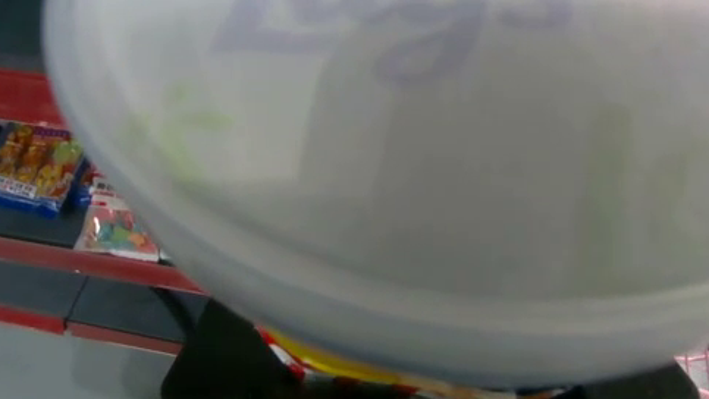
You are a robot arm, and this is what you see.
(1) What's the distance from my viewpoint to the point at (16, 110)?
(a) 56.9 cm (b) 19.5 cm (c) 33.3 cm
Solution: (c) 33.3 cm
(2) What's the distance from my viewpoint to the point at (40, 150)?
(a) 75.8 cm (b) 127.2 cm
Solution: (a) 75.8 cm
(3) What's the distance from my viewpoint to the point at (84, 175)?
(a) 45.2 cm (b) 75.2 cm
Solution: (b) 75.2 cm
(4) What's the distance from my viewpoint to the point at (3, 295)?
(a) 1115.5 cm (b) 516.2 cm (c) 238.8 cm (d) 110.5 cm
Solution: (d) 110.5 cm
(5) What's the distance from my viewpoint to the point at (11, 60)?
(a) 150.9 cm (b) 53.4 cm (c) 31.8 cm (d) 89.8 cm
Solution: (c) 31.8 cm
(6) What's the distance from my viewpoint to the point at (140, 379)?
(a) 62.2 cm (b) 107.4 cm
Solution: (b) 107.4 cm
